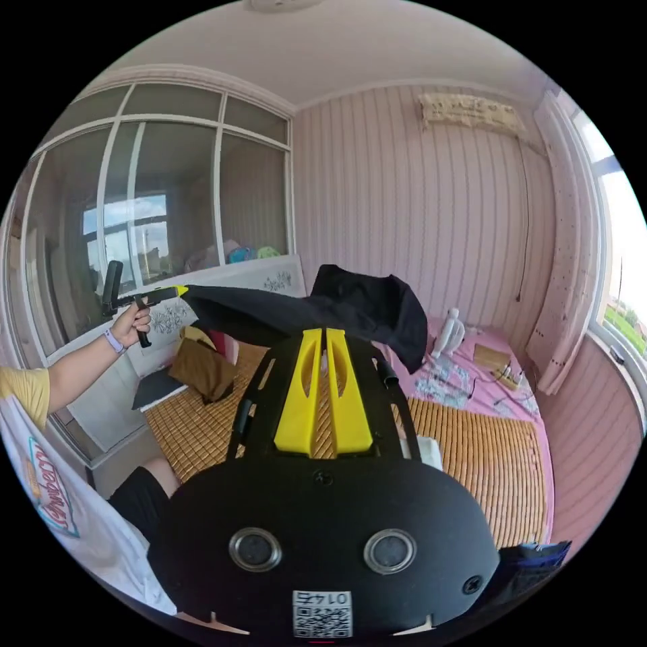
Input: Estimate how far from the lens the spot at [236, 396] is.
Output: Approx. 775 millimeters
